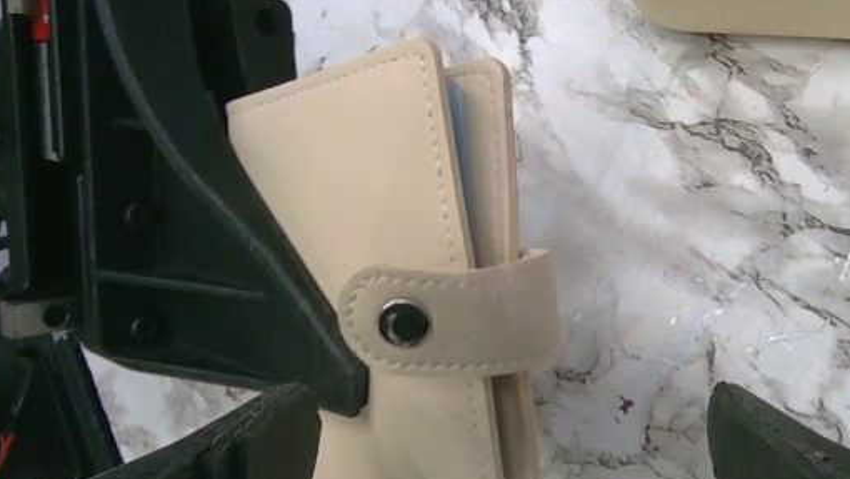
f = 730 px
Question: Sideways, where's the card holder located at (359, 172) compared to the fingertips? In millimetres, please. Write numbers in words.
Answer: left thirty-three millimetres

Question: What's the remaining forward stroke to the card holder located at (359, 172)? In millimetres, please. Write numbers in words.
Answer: forty-three millimetres

